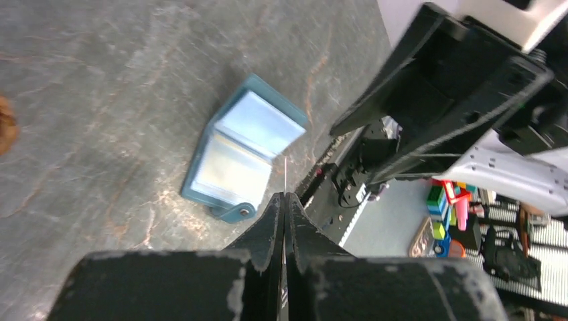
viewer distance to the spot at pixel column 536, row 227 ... 369.2 cm
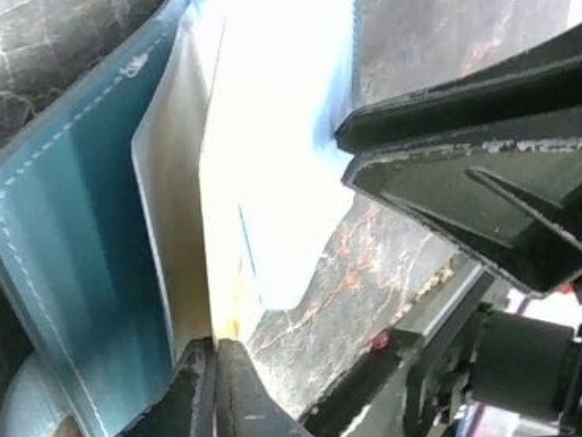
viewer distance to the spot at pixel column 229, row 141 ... 16.9 cm
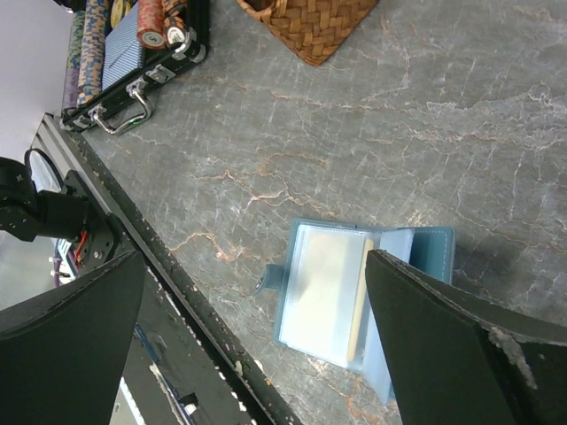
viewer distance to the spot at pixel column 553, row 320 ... 21.7 cm
